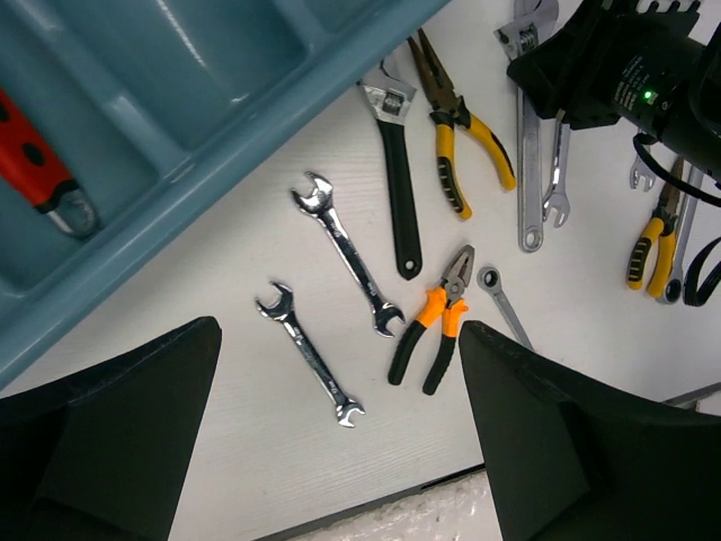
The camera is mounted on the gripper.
Q: If y coordinates were measured upward from the bottom edge of the photo, which of the red-handled wrench at (34, 163) or the ratchet wrench at (501, 298) would have the larger y?
A: the red-handled wrench
Q: A horizontal line sweeps up the photo from the bottom edge. Which of the ratchet wrench at (501, 298) or the red-handled wrench at (34, 163) does it touch first?
A: the ratchet wrench
Q: If the image were wrongly displayed as its mirror image, which way would one look from the ratchet wrench at (501, 298) to find the red-handled wrench at (34, 163), right or left?
A: right
Q: Assuming grippers parked at each side edge of the image and the closer one picks things up, will the right gripper pick up the red-handled wrench at (34, 163)?
A: no
Q: After a quarter turn to the right, which edge would the ratchet wrench at (501, 298) be closer to, the top or bottom?
A: bottom
